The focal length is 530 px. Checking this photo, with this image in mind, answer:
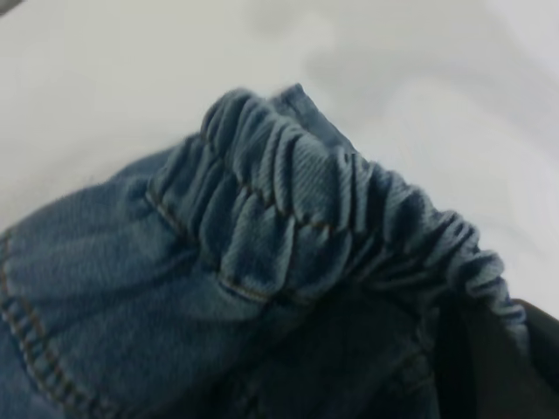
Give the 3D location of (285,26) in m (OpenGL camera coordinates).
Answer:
(0.000, 0.126, -0.356)

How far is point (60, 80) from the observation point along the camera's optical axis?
1.003 feet

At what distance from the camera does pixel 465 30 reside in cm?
39.3

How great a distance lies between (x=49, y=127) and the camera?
292 millimetres

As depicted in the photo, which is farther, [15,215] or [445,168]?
[445,168]

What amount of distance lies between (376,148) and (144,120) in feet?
0.469

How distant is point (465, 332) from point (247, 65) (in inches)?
10.52

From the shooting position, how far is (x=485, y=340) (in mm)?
103

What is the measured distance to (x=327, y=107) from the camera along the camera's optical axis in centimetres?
34.2

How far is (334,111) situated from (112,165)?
141 mm

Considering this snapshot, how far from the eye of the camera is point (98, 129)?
298 millimetres

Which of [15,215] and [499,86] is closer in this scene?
[15,215]

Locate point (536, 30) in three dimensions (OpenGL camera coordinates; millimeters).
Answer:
(185, 137, -398)

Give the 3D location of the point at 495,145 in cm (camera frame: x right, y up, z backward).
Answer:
(14.0, 4.7, -35.8)

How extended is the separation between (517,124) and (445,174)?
6.5 cm

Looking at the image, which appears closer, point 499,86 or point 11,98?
point 11,98

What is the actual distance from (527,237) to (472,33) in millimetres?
157

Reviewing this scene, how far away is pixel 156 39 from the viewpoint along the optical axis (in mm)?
329

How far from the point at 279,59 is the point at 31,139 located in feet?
0.513

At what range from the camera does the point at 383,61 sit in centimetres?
36.8

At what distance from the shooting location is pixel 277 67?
0.344 m
